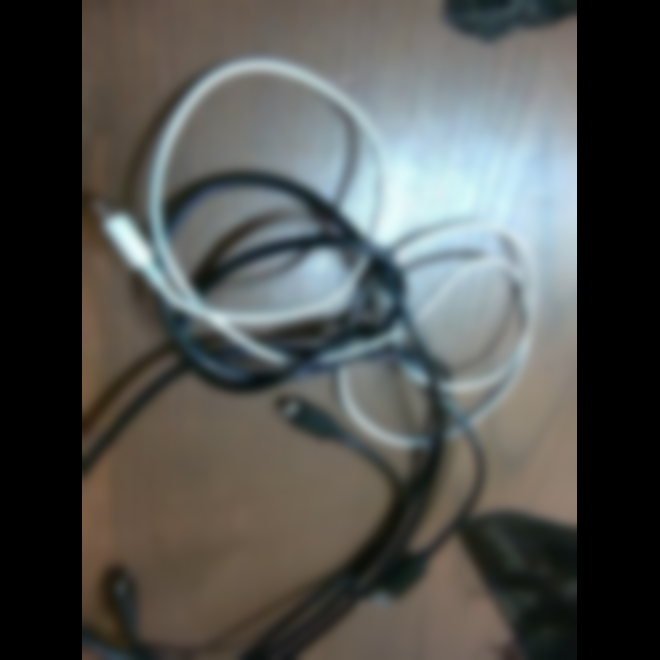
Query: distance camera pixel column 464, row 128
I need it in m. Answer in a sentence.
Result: Pixel column 464, row 128 sits about 0.186 meters away.
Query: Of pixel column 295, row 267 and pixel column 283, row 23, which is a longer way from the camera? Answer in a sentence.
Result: The more distant is pixel column 295, row 267.
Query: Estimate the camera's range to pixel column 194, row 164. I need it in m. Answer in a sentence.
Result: The depth is 0.152 meters.
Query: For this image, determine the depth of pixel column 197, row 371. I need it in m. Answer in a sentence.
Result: I'd say 0.175 meters.
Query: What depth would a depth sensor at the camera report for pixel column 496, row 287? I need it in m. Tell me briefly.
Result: Close to 0.229 meters.
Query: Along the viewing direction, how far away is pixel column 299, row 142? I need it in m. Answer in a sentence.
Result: It's roughly 0.162 meters from the lens.
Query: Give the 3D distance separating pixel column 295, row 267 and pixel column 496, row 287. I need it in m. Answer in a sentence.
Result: My estimate is 0.106 meters.
